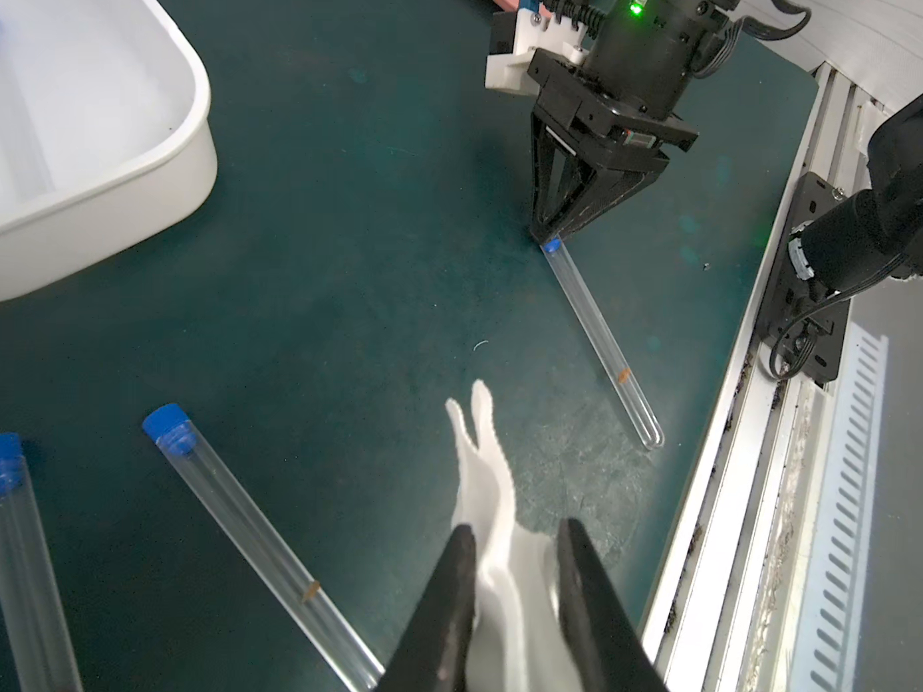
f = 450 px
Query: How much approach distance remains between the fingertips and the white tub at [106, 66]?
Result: 9.6 inches
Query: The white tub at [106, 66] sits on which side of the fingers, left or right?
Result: left
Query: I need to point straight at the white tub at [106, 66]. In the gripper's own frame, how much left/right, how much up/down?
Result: 9.9 inches left / 3.3 inches up
